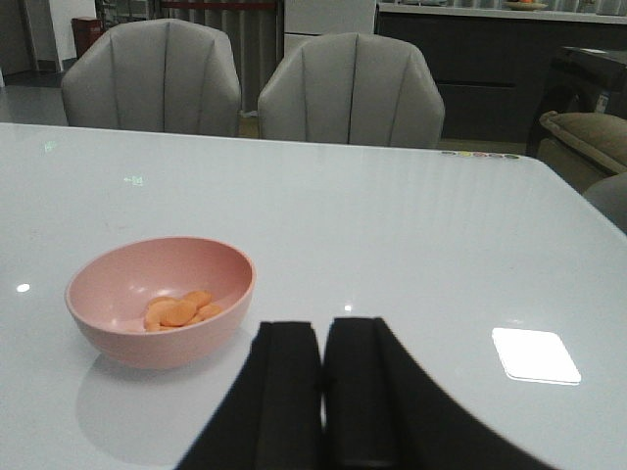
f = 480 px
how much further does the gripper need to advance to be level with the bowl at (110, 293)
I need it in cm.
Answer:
22.9 centimeters
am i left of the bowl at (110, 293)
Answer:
No
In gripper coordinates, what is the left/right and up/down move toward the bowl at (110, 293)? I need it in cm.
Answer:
Left by 15.8 centimeters, then down by 10.9 centimeters
